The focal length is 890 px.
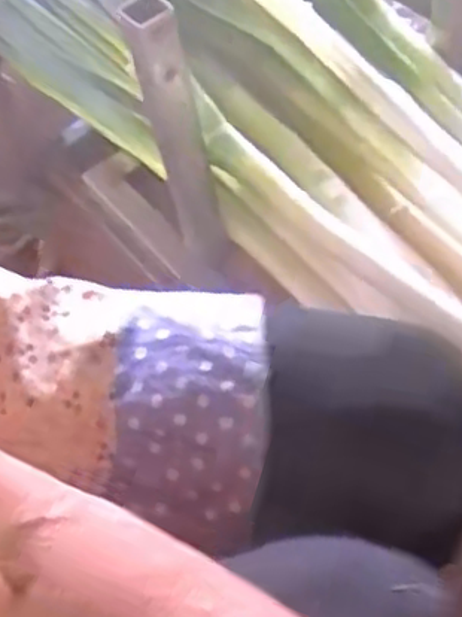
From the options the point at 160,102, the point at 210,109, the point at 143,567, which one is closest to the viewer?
the point at 143,567

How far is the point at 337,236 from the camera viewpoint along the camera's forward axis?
1.966 ft

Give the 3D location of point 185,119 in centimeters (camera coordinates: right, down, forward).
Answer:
(-3.0, -12.4, 57.7)

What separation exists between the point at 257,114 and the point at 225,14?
10.0 centimetres

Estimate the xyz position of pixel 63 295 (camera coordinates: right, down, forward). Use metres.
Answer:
(-0.073, -0.006, 0.396)

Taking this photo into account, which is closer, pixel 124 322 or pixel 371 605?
pixel 371 605

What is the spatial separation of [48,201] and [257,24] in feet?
1.364

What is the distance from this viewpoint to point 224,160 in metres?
0.651

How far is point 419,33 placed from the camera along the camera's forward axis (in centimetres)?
76.0

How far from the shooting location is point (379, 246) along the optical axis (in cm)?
59.5

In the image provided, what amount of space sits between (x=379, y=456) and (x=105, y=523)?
4.65 inches

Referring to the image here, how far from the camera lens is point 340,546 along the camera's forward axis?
32.9 centimetres

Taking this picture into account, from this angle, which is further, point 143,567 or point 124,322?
point 124,322

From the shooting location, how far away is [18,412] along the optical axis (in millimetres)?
369

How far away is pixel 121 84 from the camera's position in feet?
2.261

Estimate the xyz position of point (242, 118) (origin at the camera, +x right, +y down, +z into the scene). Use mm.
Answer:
(8, -145, 669)

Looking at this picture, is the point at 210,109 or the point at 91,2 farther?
the point at 91,2

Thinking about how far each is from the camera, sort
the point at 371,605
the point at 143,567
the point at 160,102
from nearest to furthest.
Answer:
the point at 143,567 < the point at 371,605 < the point at 160,102

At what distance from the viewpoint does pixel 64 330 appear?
386mm

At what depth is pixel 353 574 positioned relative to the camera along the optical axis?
1.050 feet

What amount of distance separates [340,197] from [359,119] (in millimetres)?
67

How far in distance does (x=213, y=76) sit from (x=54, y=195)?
398mm

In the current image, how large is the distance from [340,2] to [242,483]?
522 millimetres
